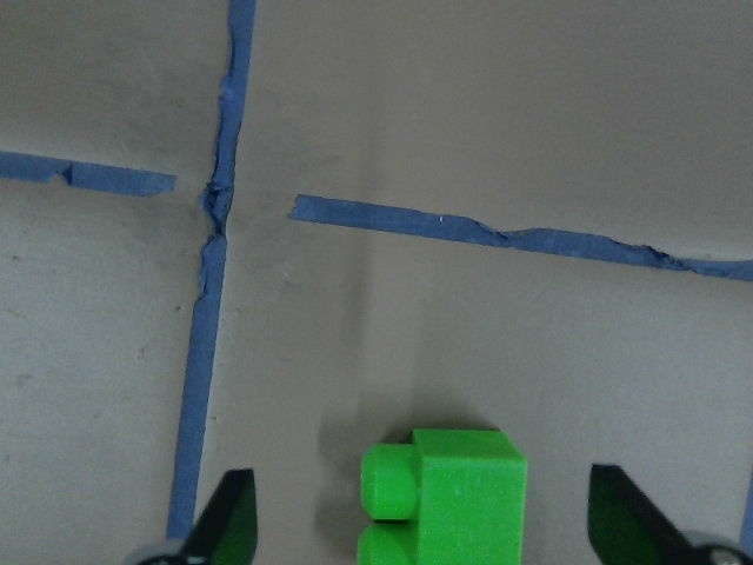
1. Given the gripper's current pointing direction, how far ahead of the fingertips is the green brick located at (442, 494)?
27 millimeters along the approach axis.
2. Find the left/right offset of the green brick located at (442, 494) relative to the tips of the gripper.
It's 10 millimeters to the right.
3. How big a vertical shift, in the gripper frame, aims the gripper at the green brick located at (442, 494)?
Target offset 19 millimeters down.
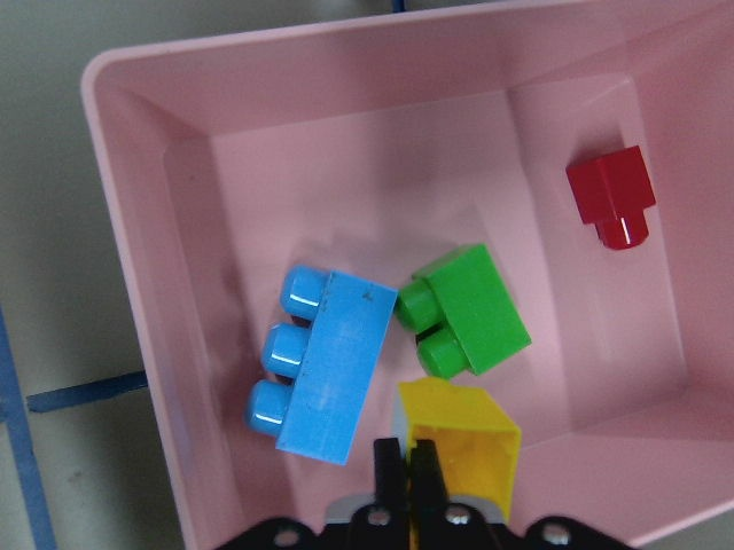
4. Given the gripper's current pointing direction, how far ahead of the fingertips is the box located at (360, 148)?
165 millimeters along the approach axis.
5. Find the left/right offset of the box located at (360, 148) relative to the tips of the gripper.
It's 19 millimeters to the left.
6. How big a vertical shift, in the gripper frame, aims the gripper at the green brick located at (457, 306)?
Target offset 27 millimeters up.
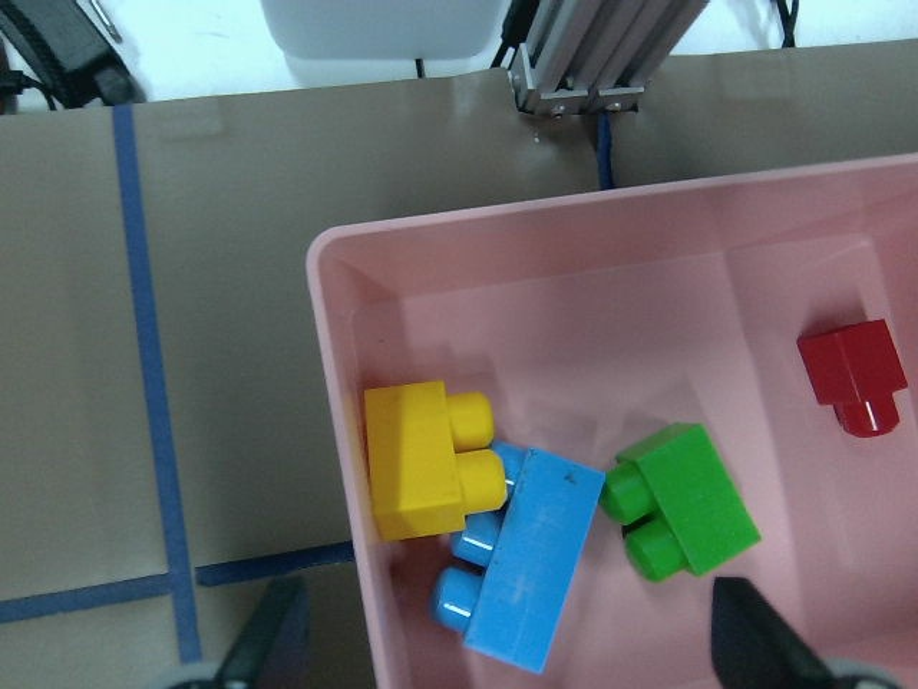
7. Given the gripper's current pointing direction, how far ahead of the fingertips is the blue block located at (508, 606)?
131 millimeters along the approach axis.
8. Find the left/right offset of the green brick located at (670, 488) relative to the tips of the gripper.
It's 84 millimeters to the right.
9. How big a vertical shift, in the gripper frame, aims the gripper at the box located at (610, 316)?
Target offset 52 millimeters up.
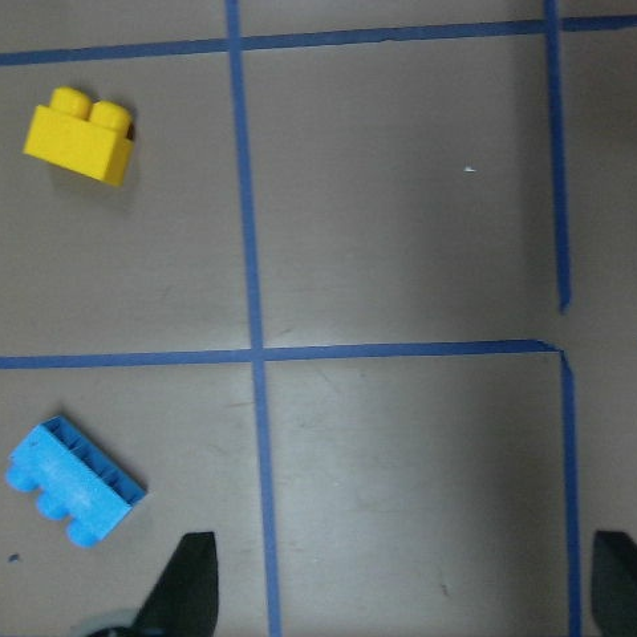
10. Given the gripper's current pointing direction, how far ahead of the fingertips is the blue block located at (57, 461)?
297 millimeters along the approach axis.
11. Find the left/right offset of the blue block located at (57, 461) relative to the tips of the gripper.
It's 245 millimeters to the left.
